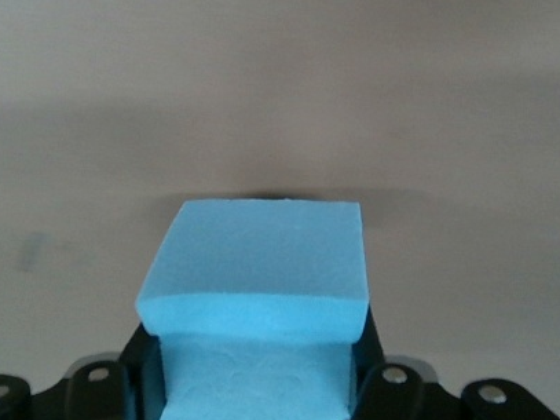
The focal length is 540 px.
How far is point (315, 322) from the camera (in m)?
0.133
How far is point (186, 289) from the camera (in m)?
0.135
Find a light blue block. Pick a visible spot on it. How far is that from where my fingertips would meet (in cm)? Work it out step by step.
Where the fingertips would meet: at (259, 348), depth ≈ 16.4 cm
Light blue block: at (253, 298), depth ≈ 13.3 cm
Ahead = object depth - fingertip depth = 13.3 - 16.4 = -3.1 cm
Right of the fingertips ≈ 0.0 cm
Down from the fingertips ≈ -2.4 cm
Total distance = sqrt(ahead^2 + right^2 + down^2) = sqrt((-3.1)^2 + 0.0^2 + (-2.4)^2) = 3.9 cm
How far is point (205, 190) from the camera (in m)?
0.211
